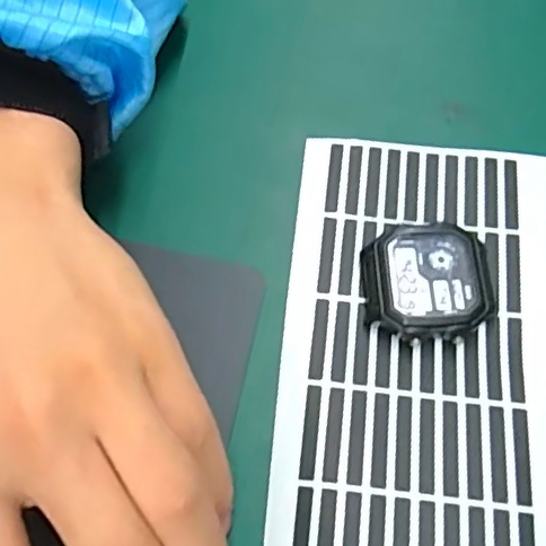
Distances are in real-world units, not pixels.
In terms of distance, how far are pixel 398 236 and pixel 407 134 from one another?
0.050 metres

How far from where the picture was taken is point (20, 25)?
199mm

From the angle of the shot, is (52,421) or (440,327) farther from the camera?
(440,327)

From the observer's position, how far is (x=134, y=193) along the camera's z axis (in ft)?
0.840

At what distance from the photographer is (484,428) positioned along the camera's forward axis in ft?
0.707

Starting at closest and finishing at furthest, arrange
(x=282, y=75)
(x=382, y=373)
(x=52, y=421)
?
1. (x=52, y=421)
2. (x=382, y=373)
3. (x=282, y=75)

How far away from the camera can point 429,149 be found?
0.256 metres

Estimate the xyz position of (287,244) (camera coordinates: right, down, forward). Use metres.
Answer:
(0.005, -0.011, 0.242)

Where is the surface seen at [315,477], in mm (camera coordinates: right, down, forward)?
(13, 63, 209)

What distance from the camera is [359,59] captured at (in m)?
0.282

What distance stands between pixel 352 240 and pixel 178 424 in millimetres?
96

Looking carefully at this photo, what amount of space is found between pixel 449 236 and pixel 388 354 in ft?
0.152

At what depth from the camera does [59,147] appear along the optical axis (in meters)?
0.211

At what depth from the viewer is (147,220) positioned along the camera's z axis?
25.1cm

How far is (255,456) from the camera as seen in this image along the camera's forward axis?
0.218 meters

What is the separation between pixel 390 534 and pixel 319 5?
22.2 centimetres

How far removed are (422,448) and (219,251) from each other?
0.097 metres

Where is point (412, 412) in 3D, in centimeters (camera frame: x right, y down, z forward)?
(4.5, 4.5, 21.8)

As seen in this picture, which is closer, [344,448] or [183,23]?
[344,448]

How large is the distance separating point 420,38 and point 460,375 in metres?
0.146

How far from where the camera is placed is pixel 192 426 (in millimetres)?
188

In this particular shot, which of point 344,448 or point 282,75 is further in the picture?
point 282,75

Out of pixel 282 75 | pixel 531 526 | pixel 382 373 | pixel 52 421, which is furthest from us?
pixel 282 75
